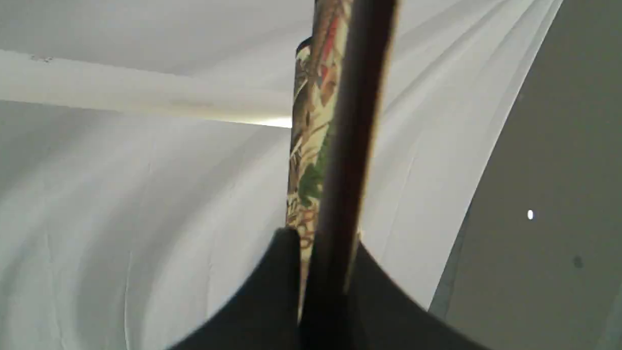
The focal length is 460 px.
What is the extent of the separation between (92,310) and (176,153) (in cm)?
54.9

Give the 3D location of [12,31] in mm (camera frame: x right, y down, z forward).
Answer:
(-678, -325, 1018)

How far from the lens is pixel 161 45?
3.623 feet

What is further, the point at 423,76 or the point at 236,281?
the point at 236,281

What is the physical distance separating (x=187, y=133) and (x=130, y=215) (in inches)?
11.61

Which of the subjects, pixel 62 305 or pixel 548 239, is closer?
pixel 62 305

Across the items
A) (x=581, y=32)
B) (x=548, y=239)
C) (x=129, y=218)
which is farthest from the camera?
(x=548, y=239)

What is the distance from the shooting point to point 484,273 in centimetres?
327.8

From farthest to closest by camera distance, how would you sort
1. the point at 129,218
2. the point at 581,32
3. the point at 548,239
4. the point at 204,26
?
1. the point at 548,239
2. the point at 581,32
3. the point at 129,218
4. the point at 204,26

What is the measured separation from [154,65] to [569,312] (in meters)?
3.156

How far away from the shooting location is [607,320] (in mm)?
3003

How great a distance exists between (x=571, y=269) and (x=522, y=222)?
409 mm

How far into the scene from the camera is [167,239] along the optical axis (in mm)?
1350

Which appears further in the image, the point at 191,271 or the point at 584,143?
the point at 584,143

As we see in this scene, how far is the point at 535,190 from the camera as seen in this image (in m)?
3.039

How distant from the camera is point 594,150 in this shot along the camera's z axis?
2.754 metres

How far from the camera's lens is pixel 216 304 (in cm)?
146.1

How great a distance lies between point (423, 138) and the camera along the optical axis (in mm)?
1319

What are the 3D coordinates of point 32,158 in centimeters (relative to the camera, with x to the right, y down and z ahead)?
(-72.8, -4.3, 119.0)

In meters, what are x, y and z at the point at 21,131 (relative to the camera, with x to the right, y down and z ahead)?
(-0.734, -0.110, 1.152)

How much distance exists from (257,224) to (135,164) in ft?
1.282

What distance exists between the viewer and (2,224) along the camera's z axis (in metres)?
1.239

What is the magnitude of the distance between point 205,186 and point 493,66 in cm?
86.5
